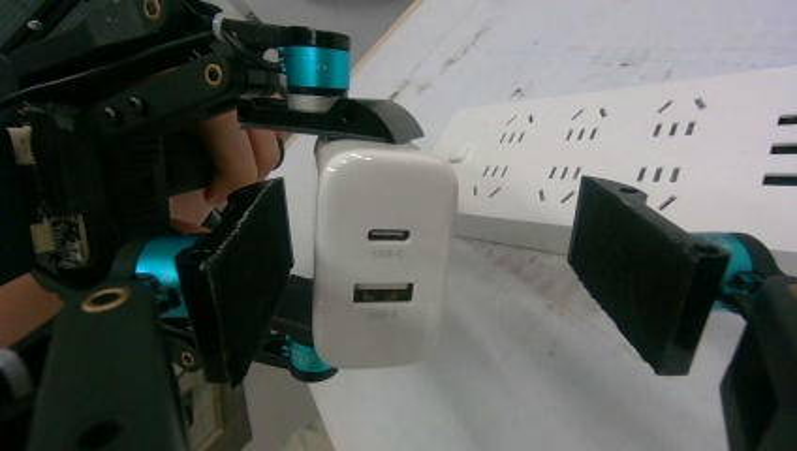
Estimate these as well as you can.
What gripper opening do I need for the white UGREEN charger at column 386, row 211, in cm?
around 2.3 cm
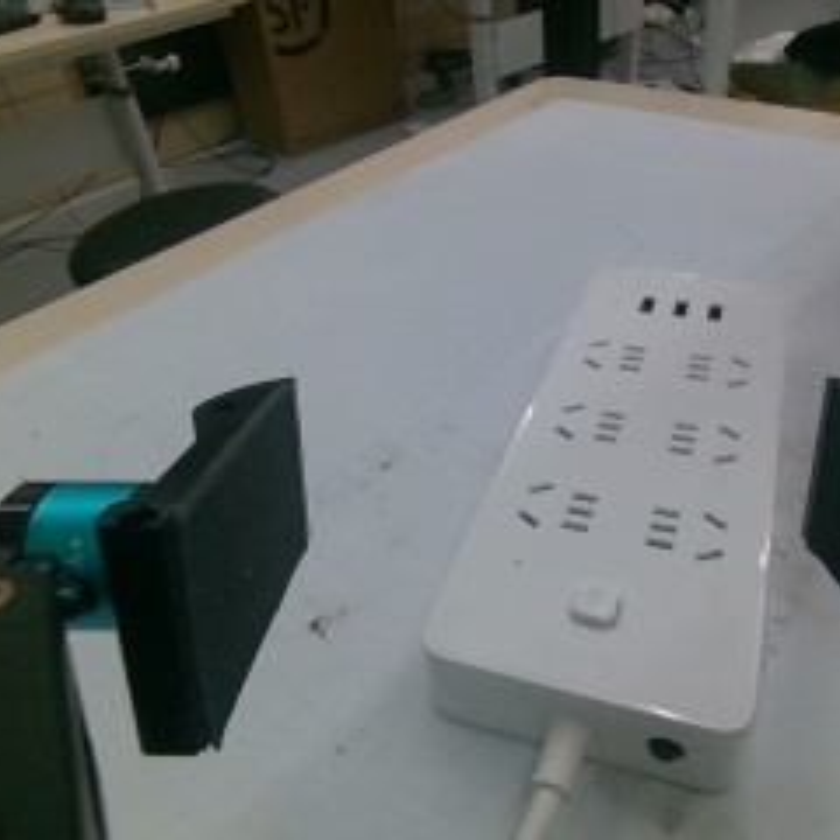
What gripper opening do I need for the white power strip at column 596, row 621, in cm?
around 8.5 cm
